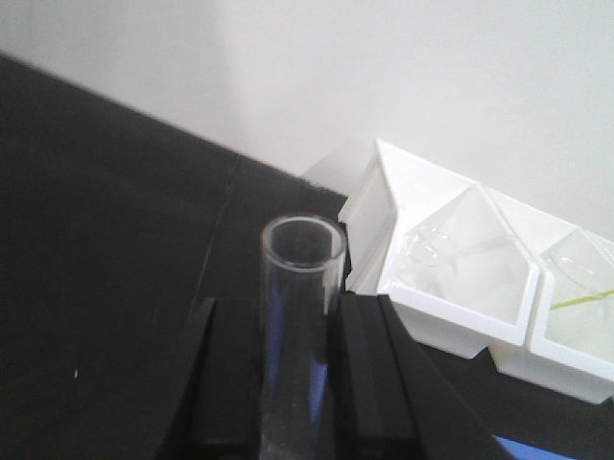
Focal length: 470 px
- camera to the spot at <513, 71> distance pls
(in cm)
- roughly 60.2 cm
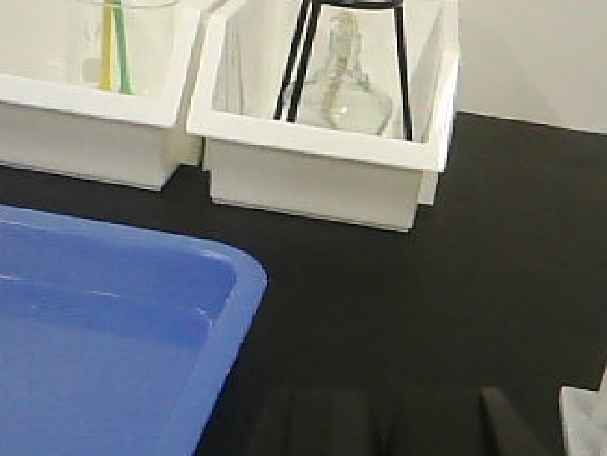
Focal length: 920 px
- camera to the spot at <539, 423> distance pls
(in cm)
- roughly 41.2 cm
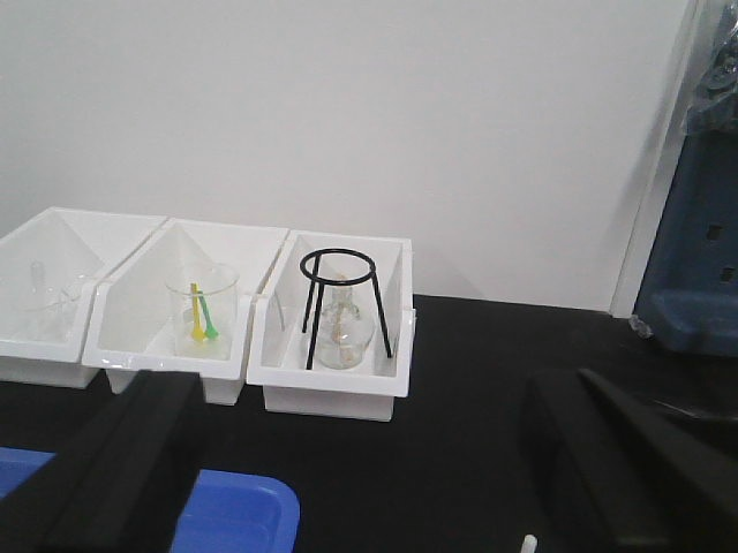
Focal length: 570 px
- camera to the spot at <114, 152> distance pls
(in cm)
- roughly 76.5 cm
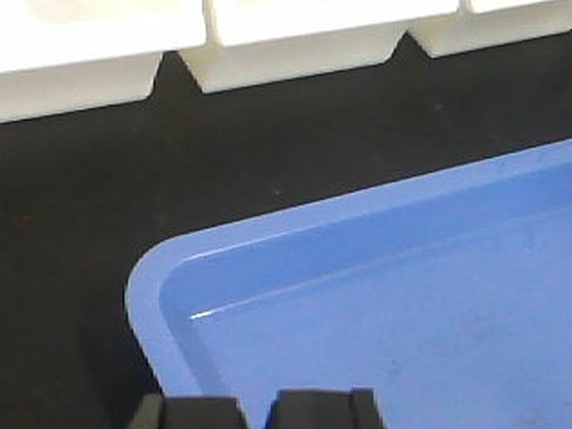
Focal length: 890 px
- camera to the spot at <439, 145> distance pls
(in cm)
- roughly 51.5 cm
